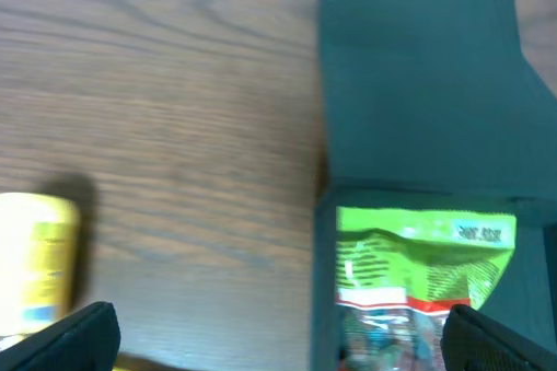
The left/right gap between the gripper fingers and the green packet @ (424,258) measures 10.5 centimetres right.
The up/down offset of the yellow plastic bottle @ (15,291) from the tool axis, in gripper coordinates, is 8.2 centimetres down.
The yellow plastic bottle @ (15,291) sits 21.6 centimetres from the gripper's fingertips.
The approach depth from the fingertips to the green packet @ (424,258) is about 13.9 centimetres.
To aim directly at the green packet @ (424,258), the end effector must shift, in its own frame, down.
